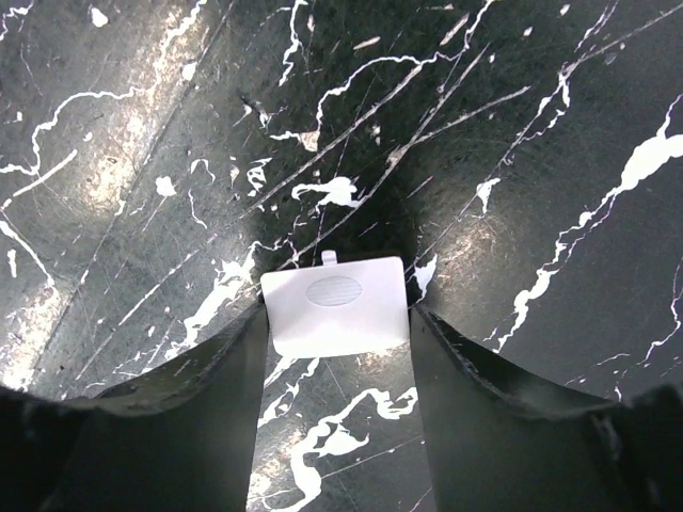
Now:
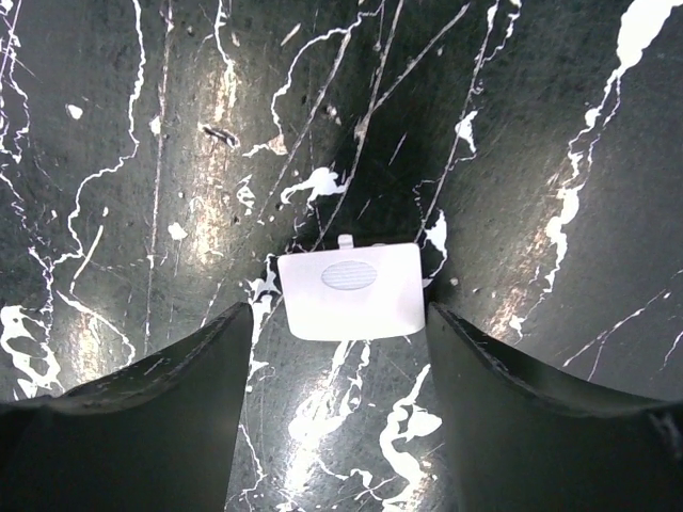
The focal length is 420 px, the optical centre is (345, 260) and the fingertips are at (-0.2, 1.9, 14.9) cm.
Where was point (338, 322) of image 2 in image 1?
[309, 336]
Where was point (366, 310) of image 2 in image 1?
[340, 326]
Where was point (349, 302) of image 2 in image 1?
[325, 317]
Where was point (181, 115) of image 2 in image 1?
[222, 72]
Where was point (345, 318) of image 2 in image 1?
[317, 332]
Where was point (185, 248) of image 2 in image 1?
[166, 206]
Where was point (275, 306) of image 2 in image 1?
[241, 295]
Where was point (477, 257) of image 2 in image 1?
[451, 305]
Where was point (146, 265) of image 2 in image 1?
[113, 209]
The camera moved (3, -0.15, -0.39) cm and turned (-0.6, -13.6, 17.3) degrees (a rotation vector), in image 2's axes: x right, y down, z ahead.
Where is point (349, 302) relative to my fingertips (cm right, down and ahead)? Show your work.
In image 1: (325, 317)
Lens distortion: small
Without the rotation = (325, 317) rotated by (0.6, 13.6, -17.3) degrees = (442, 302)
Parallax in x = 442 − 349 = 93 px
Pixels from centre = 442 − 345 = 97 px
Depth = (focal length × move right − pixels from centre × move ahead) ÷ parallax = (420 × 3 − 97 × (-0.39)) ÷ 93 = (1260 − (-37.83)) ÷ 93 = 1297.83 ÷ 93 = 14.0 cm
Right of the camera = (x − centre x) × depth ÷ focal length = (349 − 345) × 14.0 ÷ 420 = 0.1 cm
Down from the camera = (y − centre y) × depth ÷ focal length = (302 − 260) × 14.0 ÷ 420 = 1.4 cm
From the fingertips = (right, down, depth) − fingertips = (0.1, 1.4, 14.0) − (-0.2, 1.9, 14.9) = (0.3, -0.5, -0.9) cm
If I closed now, would that point be between the fingertips? maybe
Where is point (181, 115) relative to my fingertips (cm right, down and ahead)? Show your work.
In image 1: (222, 72)
Lens distortion: small
Without the rotation = (222, 72) rotated by (0.6, 13.6, -17.3) degrees = (276, 105)
Parallax in x = 276 − 181 = 95 px
Pixels from centre = 276 − 345 = -69 px
Depth = (focal length × move right − pixels from centre × move ahead) ÷ parallax = (420 × 3 − (-69) × (-0.39)) ÷ 95 = (1260 − 26.91) ÷ 95 = 1233.09 ÷ 95 = 13.0 cm
Right of the camera = (x − centre x) × depth ÷ focal length = (181 − 345) × 13.0 ÷ 420 = -5.1 cm
Down from the camera = (y − centre y) × depth ÷ focal length = (115 − 260) × 13.0 ÷ 420 = -4.5 cm
From the fingertips = (right, down, depth) − fingertips = (-5.1, -4.5, 13.0) − (-0.2, 1.9, 14.9) = (-4.9, -6.4, -1.9) cm
If I closed now, would that point be between the fingertips? no
